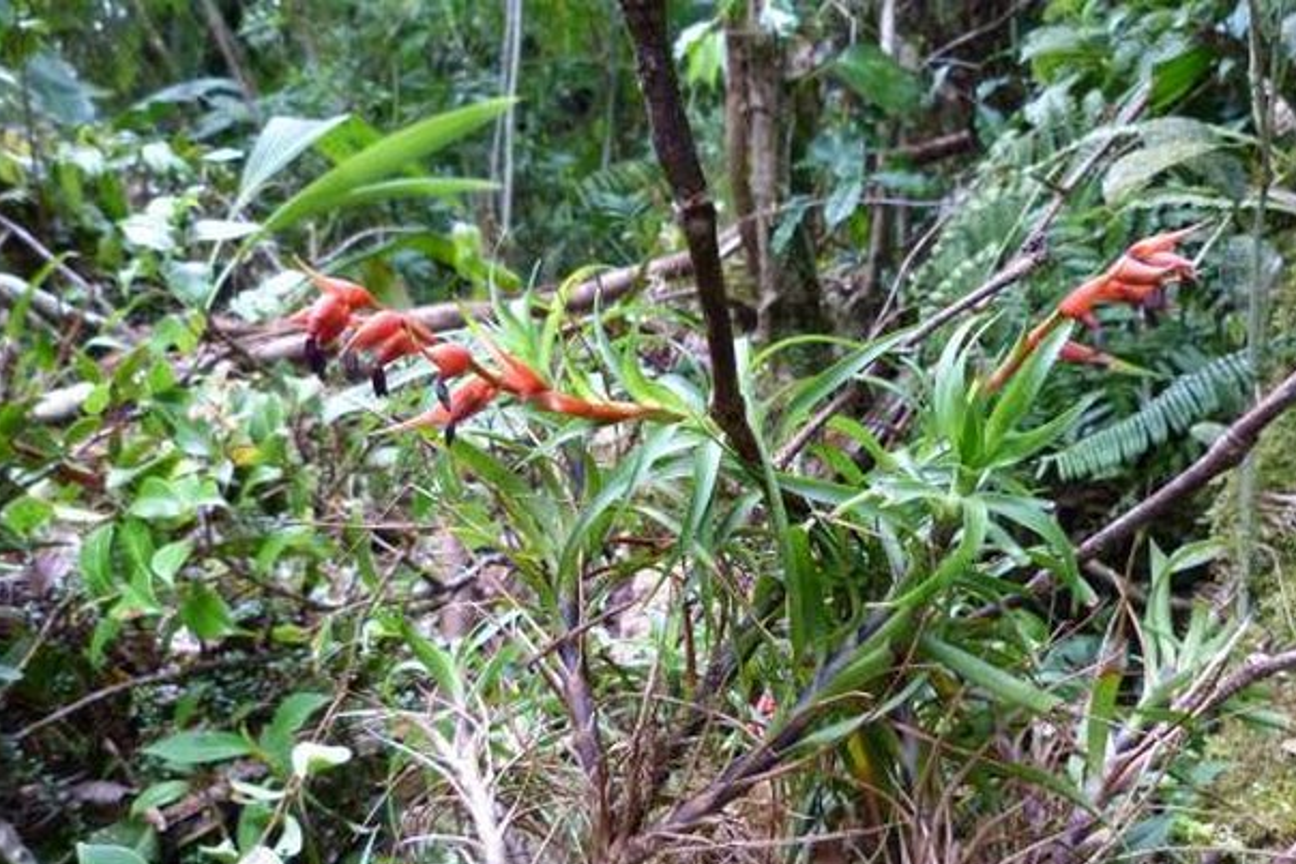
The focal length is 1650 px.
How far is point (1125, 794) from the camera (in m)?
1.020
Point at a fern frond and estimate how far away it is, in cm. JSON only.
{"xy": [1202, 399], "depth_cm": 156.0}
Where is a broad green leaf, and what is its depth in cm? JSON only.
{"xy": [385, 159], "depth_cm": 155.1}
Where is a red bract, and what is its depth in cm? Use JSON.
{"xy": [445, 356], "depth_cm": 86.7}
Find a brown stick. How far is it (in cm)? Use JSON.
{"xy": [1271, 406], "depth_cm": 103.0}
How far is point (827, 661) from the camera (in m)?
0.927
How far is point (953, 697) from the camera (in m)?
0.953
